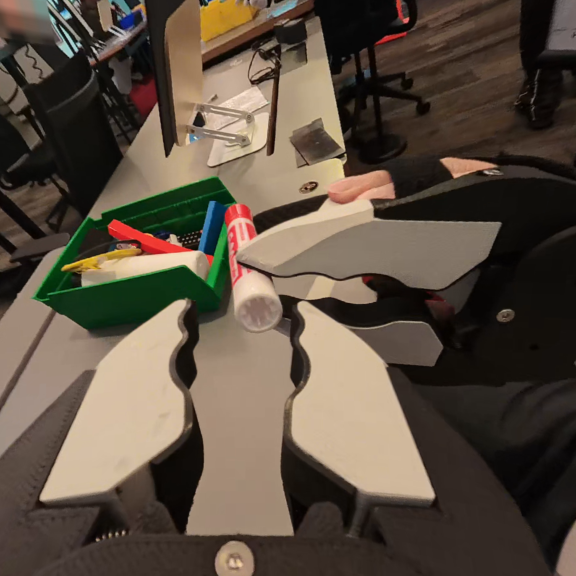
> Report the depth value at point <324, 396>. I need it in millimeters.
The depth is 83 mm.
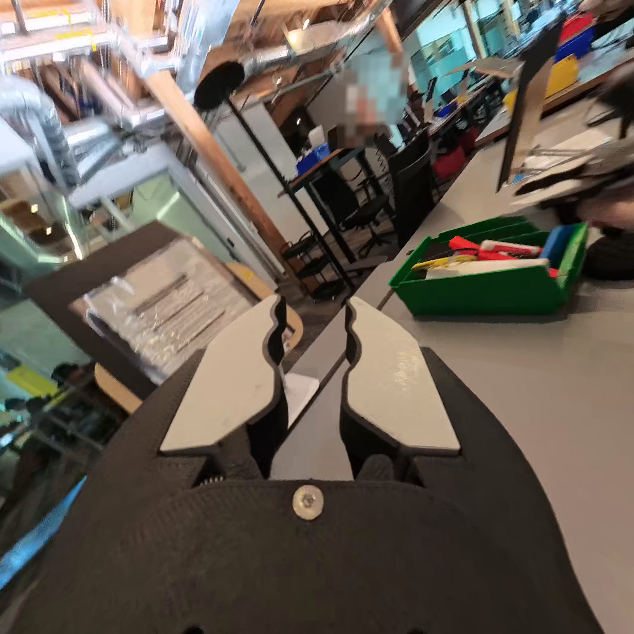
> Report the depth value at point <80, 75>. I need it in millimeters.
The depth is 2403 mm.
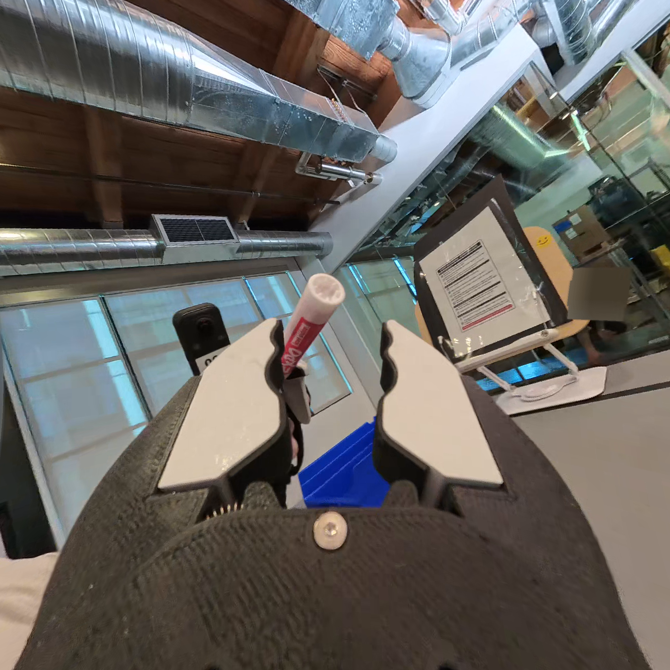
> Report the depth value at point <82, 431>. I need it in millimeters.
The depth is 2315 mm.
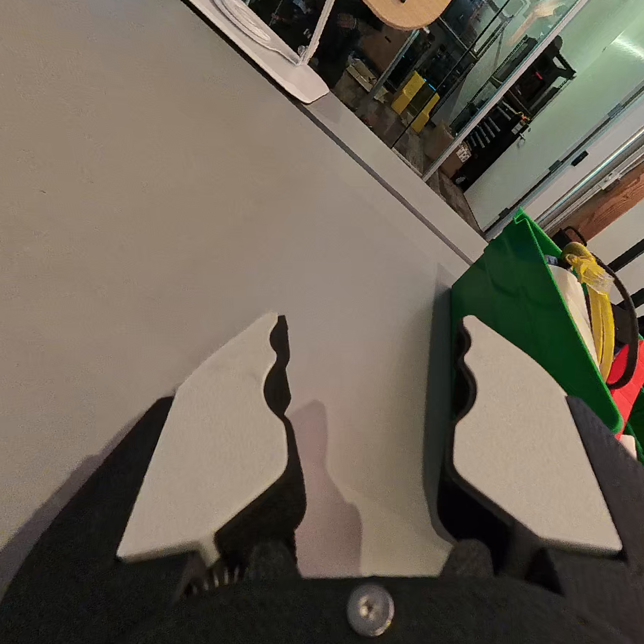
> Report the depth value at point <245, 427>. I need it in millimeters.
The depth is 85 mm.
